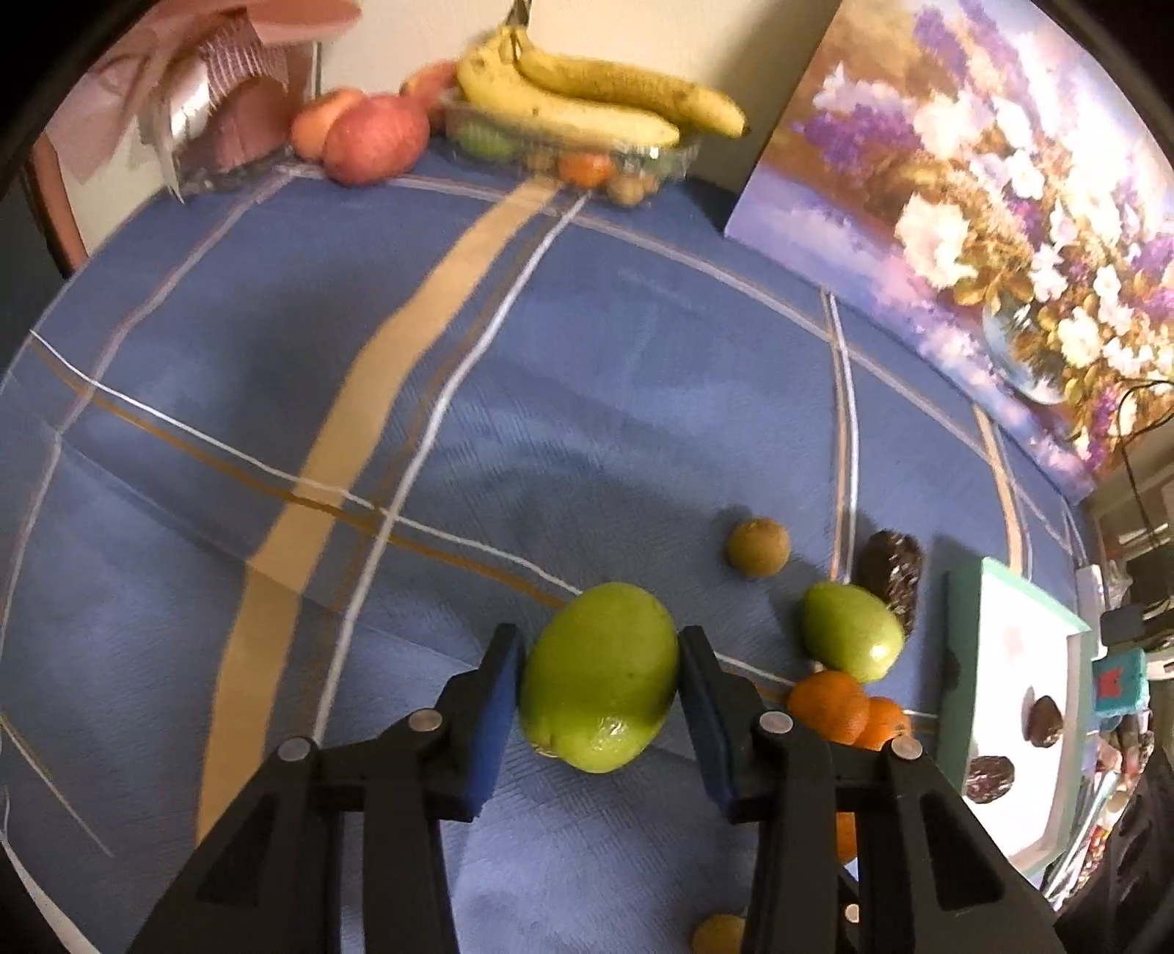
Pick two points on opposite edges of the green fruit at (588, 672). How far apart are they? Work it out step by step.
Real size: about 3.7 cm
Edge pixels: (528, 653), (673, 699)
Size in pixels = sqrt((673 - 528)^2 + (699 - 653)^2) = 152 px
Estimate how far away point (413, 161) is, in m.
0.223
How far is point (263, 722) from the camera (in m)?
0.114
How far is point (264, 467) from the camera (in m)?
0.144
